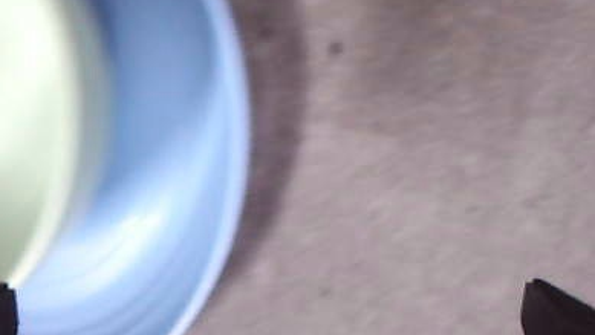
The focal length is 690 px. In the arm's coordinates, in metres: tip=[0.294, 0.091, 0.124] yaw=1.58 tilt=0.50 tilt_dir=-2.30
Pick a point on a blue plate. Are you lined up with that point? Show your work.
Blue plate: pixel (123, 289)
Where the gripper would land: (389, 223)
Offset right in the image ~ -0.091 m
Offset up in the image ~ -0.028 m
Image right, in the arm's axes = (cos(yaw), sin(yaw)) = (cos(1.58), sin(1.58)) = (-0.009, 1.000)
Image up, in the arm's axes = (-sin(yaw), cos(yaw)) = (-1.000, -0.009)
Move = offset right * image right + offset up * image up = -0.091 * (-0.009, 1.000) + (-0.028) * (-1.000, -0.009) = (0.029, -0.091) m
New position = tip + move = (0.294, 0.091) + (0.029, -0.091) = (0.323, 0.000) m
Length of the move = sqrt(0.029**2 + (-0.091)**2) = 0.096 m
Lined up (within 0.02 m)? 0.096 >= 0.02, so no
